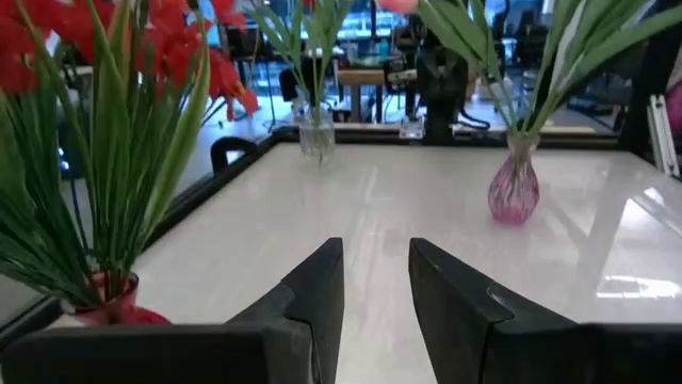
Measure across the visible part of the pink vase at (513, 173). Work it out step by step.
Actual size ≈ 11.5 cm
Edge pixels: (513, 134), (513, 224)
Size in the image = 224 - 134 = 90 px
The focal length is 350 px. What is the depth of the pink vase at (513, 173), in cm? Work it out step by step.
Depth = focal length · actual size / size in the image = 350 · 11.5 / 90 = 44.7 cm
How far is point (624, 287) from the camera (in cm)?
32.9
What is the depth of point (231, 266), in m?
0.39
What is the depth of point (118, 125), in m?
0.17
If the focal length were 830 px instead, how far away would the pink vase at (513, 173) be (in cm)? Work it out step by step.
Depth = focal length · actual size / size in the image = 830 · 11.5 / 90 = 106.1 cm
